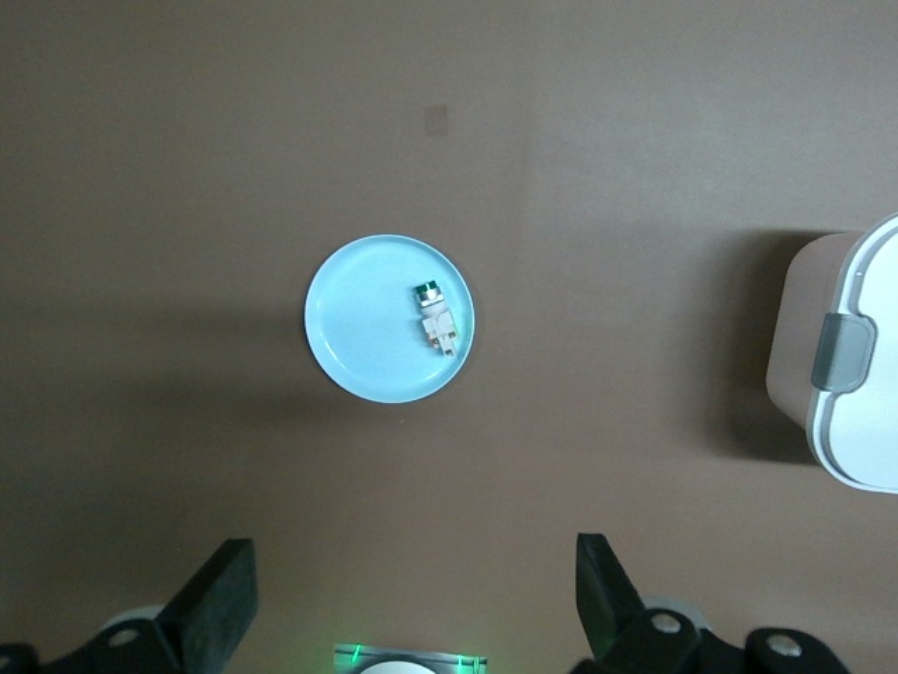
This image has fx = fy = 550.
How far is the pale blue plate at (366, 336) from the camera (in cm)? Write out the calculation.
True size ≈ 18.4 cm
Edge pixels: (305, 318), (473, 318)
Size in the image = 473 - 305 = 168 px
Distance from the camera = focal length × true size / size in the image = 550 × 18.4 / 168 = 60.2 cm
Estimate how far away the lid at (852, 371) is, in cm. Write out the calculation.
True size ≈ 19.9 cm
Edge pixels: (852, 249), (852, 485)
Size in the image = 485 - 249 = 236 px
Distance from the camera = focal length × true size / size in the image = 550 × 19.9 / 236 = 46.4 cm
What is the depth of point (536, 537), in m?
0.651
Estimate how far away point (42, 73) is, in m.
0.565
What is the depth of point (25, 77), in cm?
56.6
